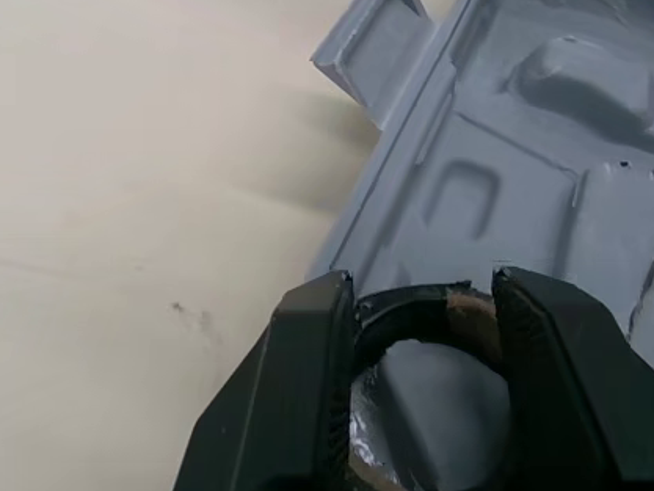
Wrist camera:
### Looking at this photo, is pixel x=369, y=364 or pixel x=276, y=201 farther from where the picture was taken?
[A] pixel x=276, y=201
[B] pixel x=369, y=364
A

### Is pixel x=516, y=413 in excess of 63 mm from the lens?
[A] No
[B] Yes
B

### Find the depth of pixel x=502, y=347.
[A] 96 mm
[B] 55 mm
[C] 32 mm
A

